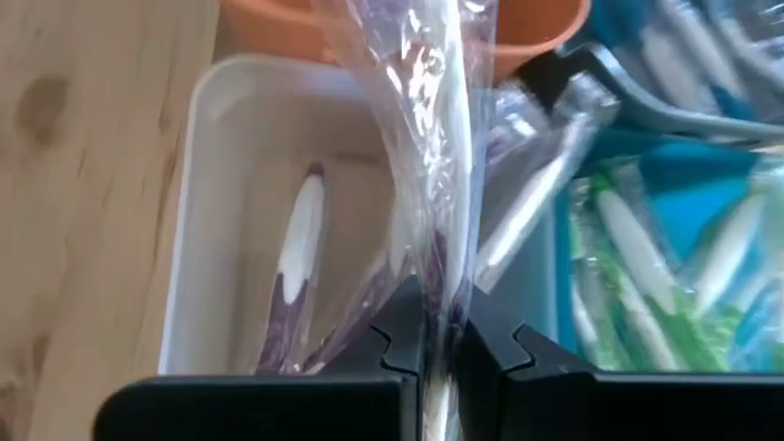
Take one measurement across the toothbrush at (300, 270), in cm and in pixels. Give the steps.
Real span ~ 1.4 cm
Opposite edges: (278, 266), (314, 274)
Span in the image = sqrt((314 - 278)**2 + (274 - 266)**2) = 37 px
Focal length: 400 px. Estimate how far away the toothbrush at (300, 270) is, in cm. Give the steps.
Depth = focal length * real span / span in the image = 400 * 1.4 / 37 = 15.1 cm
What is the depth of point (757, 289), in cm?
16.7
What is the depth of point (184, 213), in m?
0.119
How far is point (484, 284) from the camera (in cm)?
13.7
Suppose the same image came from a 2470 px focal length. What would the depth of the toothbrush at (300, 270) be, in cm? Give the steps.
Depth = focal length * real span / span in the image = 2470 * 1.4 / 37 = 93.5 cm
